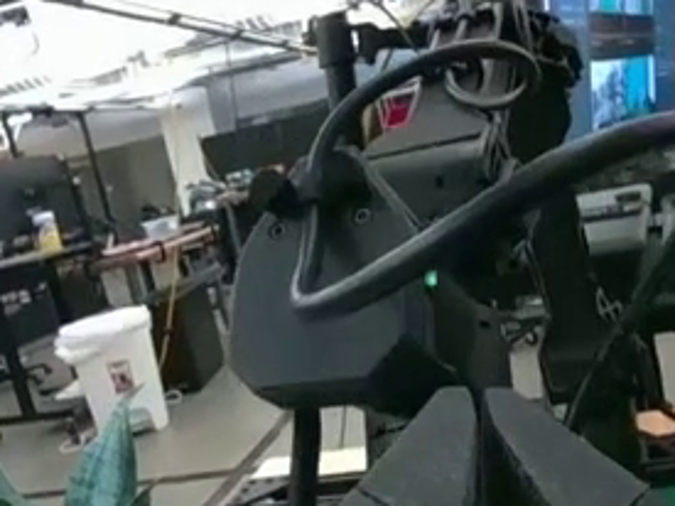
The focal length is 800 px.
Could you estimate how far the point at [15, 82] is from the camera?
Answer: 5244 mm
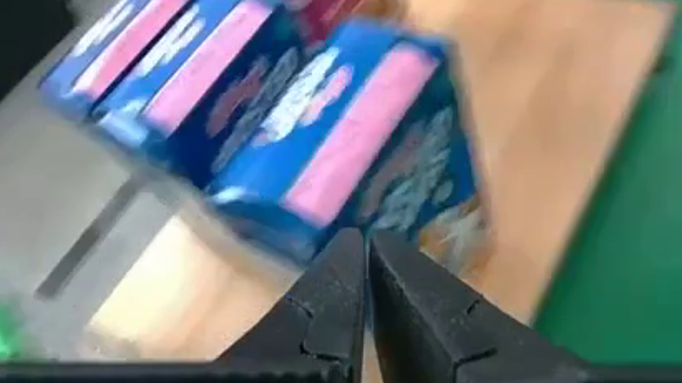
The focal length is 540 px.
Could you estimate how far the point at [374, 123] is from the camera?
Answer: 137 mm
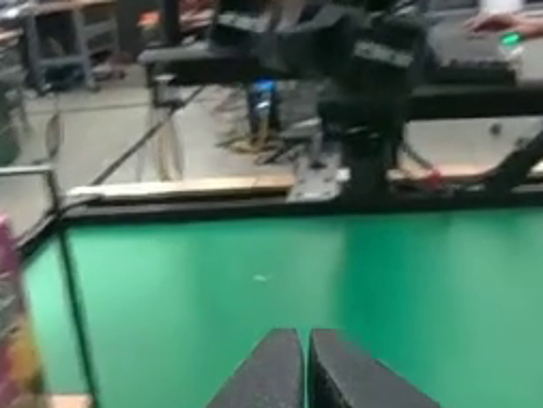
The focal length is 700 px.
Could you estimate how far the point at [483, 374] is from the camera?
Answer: 454 mm
